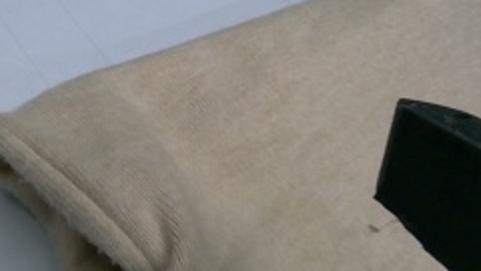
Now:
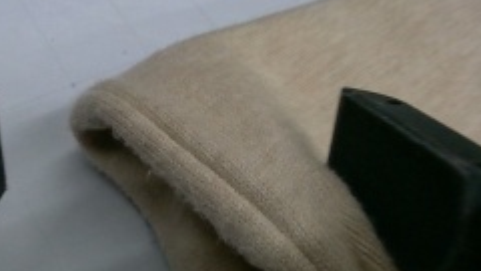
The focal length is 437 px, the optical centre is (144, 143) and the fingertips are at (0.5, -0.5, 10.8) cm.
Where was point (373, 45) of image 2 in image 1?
[226, 76]
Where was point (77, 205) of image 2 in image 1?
out of view
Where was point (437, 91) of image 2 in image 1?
[275, 110]
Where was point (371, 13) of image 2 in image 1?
[228, 50]
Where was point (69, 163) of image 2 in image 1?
out of view
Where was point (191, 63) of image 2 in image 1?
[69, 97]
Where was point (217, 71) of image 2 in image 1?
[87, 102]
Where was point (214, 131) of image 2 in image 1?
[71, 147]
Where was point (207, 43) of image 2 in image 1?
[87, 80]
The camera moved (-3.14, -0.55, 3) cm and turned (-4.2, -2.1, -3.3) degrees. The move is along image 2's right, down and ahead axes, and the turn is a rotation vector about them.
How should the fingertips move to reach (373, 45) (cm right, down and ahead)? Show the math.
Match in image 1: (226, 76)
Lens distortion: small
Without the rotation = (226, 76) rotated by (4.2, 2.1, 3.3) degrees = (249, 48)
Parallax in x = 249 − 373 = -124 px
Pixels from centre = 249 − 144 = 105 px
Depth = (focal length × move right − pixels from centre × move ahead) ÷ parallax = (437 × (-3.14) − 105 × 3) ÷ (-124) = (-1372.18 − 315) ÷ (-124) = -1687.18 ÷ (-124) = 13.6 cm
Right of the camera = (x − centre x) × depth ÷ focal length = (373 − 144) × 13.6 ÷ 437 = 7.1 cm
Down from the camera = (y − centre y) × depth ÷ focal length = (45 − 143) × 13.6 ÷ 437 = -3.0 cm
Offset = (right, down, depth) − fingertips = (7.1, -3.0, 13.6) − (0.5, -0.5, 10.8) = (6.6, -2.5, 2.8) cm
Between the fingers? no
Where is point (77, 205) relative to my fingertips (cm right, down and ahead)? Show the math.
Match in image 1: out of view, so can't triangulate
Depth by eye ≈ 12.5 cm
Right of the camera = (x − centre x) × depth ÷ focal length = (77 − 144) × 12.5 ÷ 437 = -1.9 cm
Down from the camera = (y − centre y) × depth ÷ focal length = (205 − 143) × 12.5 ÷ 437 = 1.8 cm
Offset = (right, down, depth) − fingertips = (-1.9, 1.8, 12.5) − (0.5, -0.5, 10.8) = (-2.4, 2.3, 1.7) cm
Between the fingers? no
